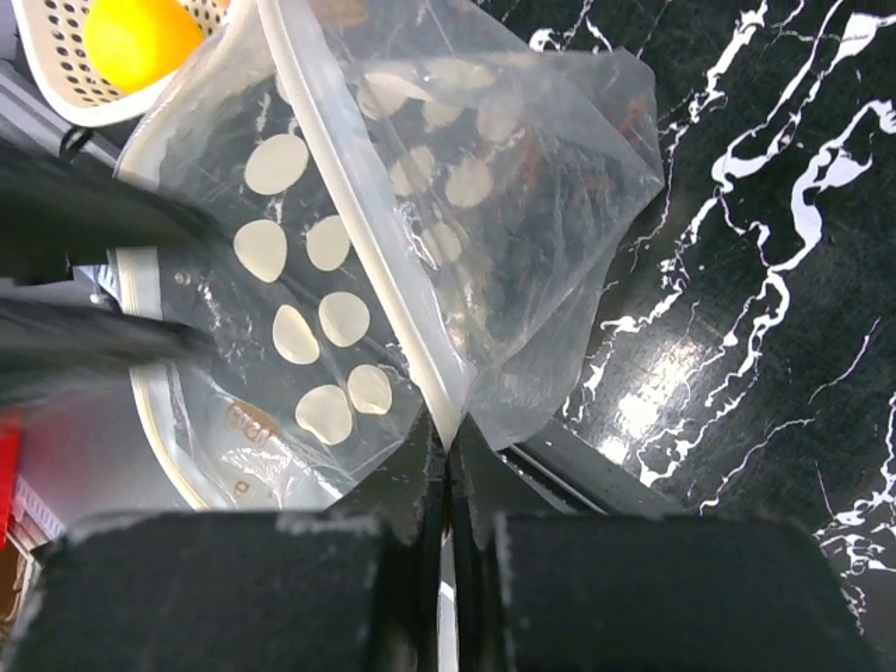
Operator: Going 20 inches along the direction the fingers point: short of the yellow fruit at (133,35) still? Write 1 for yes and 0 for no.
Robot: 0
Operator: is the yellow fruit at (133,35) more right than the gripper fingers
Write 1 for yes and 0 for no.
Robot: 0
